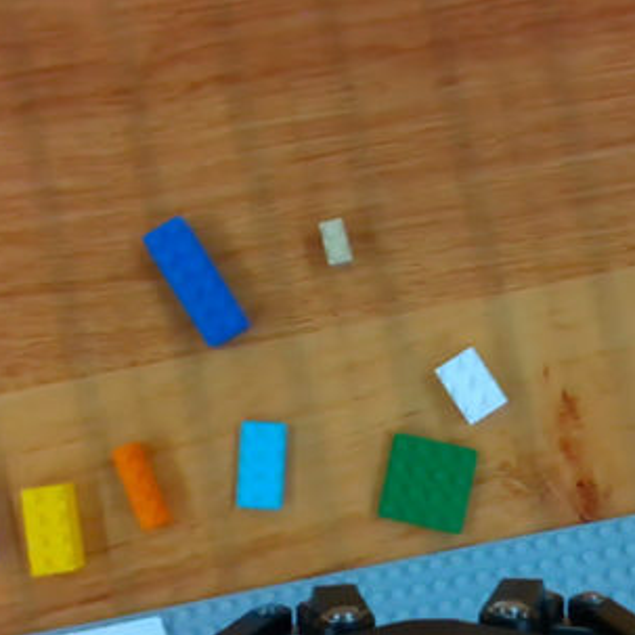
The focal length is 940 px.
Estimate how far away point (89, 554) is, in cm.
35.3
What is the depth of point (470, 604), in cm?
34.5
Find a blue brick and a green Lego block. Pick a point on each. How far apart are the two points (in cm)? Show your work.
Blue brick: at (185, 265), depth ≈ 34.2 cm
Green Lego block: at (432, 466), depth ≈ 34.5 cm
Difference across the image ≈ 11.5 cm
Depth difference = 34.5 - 34.2 = 0.3 cm
Distance = sqrt(difference across the image^2 + depth difference^2) = sqrt(11.5^2 + 0.3^2) = 11.5 cm
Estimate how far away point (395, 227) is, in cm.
35.0
